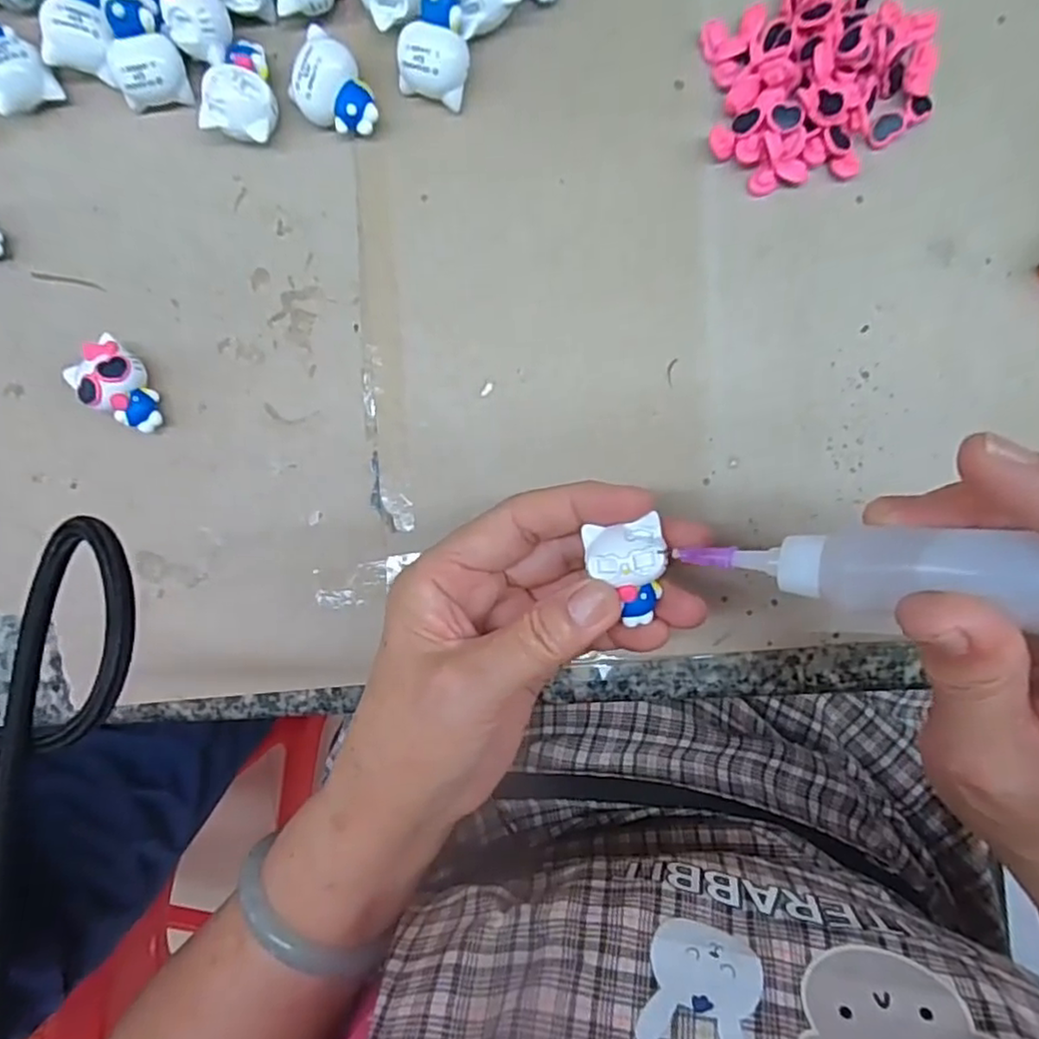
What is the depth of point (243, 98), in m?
0.237
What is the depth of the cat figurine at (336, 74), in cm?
24.3
